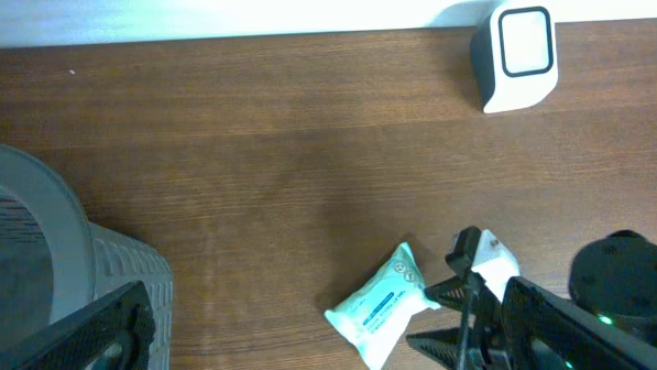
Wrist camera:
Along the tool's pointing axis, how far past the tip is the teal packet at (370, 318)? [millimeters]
227 mm
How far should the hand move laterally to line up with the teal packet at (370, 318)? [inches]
Right by 1.8 in
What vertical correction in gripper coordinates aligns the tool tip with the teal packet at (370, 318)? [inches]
Down by 10.3 in
